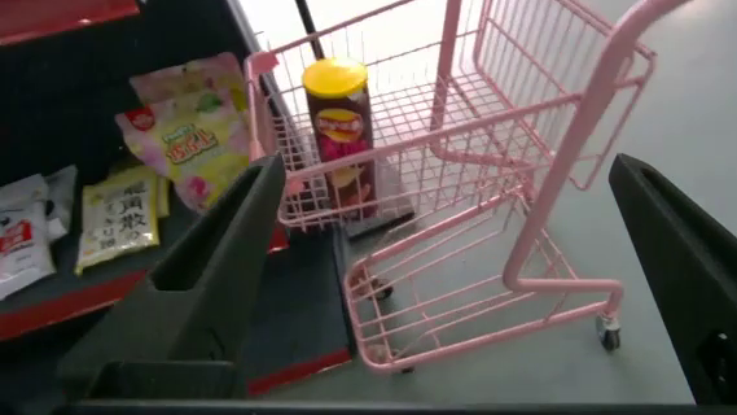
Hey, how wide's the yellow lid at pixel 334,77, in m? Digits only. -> 0.067
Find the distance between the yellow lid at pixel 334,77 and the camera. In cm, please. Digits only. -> 44.2
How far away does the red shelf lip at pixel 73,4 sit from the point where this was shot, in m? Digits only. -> 0.405
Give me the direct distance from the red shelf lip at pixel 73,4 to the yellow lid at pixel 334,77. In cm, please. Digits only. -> 25.3
